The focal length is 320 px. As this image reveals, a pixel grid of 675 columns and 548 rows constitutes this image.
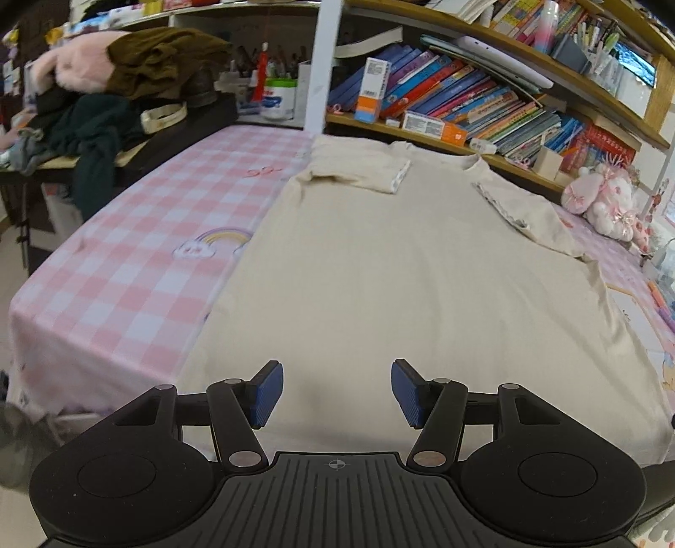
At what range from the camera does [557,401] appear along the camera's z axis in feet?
0.69

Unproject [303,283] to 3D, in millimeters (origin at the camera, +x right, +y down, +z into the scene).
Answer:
(-30, -6, 267)

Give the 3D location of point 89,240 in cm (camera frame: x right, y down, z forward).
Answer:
(-27.2, -5.5, 26.4)

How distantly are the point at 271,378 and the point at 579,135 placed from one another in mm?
881

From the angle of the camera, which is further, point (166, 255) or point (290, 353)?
point (166, 255)

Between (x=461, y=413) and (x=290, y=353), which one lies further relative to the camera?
(x=290, y=353)

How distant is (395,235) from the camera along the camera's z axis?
13.66 inches

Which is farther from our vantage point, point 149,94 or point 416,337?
point 149,94

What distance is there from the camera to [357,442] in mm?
175

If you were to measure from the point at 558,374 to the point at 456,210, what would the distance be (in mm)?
281

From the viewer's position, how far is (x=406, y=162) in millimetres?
548

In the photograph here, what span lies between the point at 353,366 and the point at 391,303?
2.95 inches

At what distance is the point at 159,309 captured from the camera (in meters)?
0.22

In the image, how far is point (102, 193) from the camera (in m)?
0.38

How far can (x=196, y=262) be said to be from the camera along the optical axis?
0.27 metres

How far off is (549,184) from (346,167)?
20.26 inches

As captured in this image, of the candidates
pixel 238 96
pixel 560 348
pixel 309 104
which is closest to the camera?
pixel 560 348

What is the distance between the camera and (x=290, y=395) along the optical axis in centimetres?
19.1

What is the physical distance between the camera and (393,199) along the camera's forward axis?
1.370 ft

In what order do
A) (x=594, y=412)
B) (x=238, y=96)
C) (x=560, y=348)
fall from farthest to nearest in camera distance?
(x=238, y=96)
(x=560, y=348)
(x=594, y=412)

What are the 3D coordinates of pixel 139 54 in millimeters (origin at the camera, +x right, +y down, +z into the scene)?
(-368, -437, 369)

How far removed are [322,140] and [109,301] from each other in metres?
0.49

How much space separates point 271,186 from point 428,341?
281 mm
